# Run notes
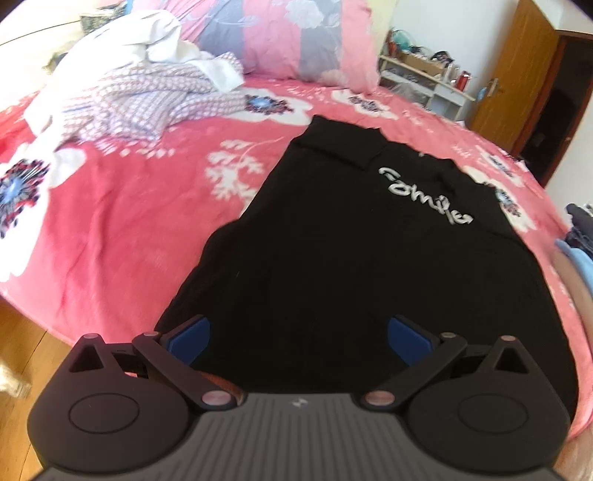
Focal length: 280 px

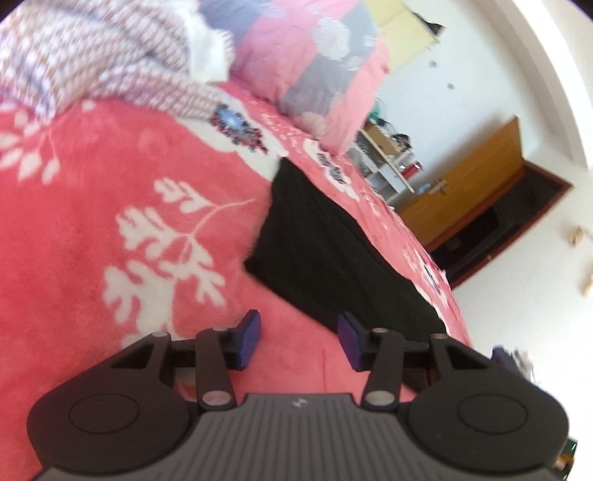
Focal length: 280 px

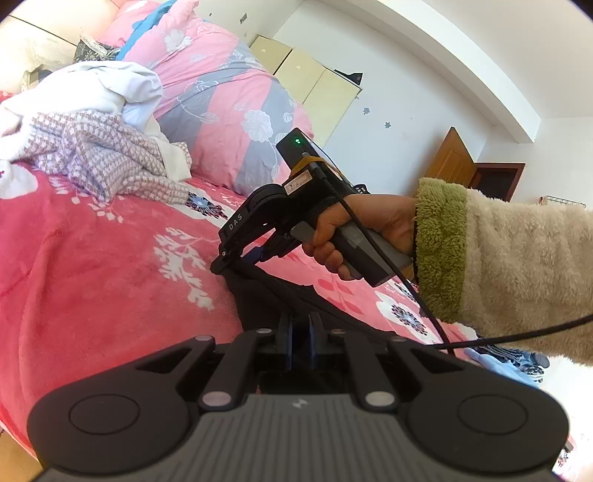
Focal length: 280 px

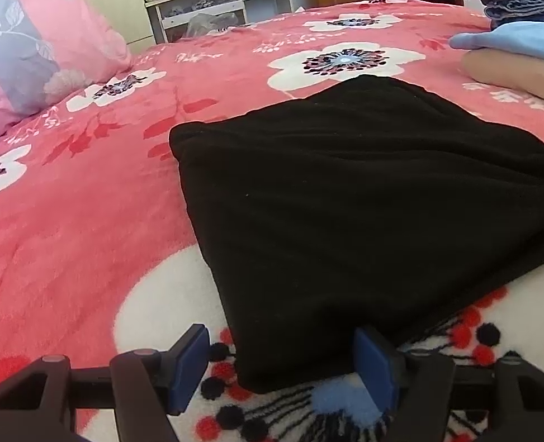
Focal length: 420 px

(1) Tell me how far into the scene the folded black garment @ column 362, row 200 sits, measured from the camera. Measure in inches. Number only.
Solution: 8.1
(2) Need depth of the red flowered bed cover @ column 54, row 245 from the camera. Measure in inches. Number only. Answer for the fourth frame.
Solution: 11.4
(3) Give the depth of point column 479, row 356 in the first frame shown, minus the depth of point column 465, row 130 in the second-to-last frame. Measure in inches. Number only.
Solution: -101.5
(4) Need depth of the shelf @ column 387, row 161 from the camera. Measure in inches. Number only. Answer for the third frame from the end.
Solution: 83.3
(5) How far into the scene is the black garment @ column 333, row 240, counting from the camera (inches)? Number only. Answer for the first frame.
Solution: 10.4
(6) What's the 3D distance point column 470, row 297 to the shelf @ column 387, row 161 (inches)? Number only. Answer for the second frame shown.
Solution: 52.2
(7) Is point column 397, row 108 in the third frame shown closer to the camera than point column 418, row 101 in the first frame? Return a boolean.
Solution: false
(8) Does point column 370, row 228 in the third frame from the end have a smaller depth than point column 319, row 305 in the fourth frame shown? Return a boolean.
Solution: false
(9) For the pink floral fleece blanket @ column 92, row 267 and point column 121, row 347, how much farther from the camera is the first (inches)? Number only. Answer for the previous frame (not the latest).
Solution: 1.5
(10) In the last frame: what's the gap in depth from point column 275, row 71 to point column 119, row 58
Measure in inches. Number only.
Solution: 13.1
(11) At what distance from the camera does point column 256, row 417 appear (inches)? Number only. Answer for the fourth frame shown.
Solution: 5.6
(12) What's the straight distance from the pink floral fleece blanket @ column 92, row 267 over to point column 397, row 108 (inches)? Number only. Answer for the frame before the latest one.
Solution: 125.1
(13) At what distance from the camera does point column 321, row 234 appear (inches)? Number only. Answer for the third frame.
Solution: 10.7
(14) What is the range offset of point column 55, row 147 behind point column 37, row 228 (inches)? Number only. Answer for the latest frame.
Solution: 8.5
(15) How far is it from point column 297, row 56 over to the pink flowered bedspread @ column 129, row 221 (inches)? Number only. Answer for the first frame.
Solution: 29.2
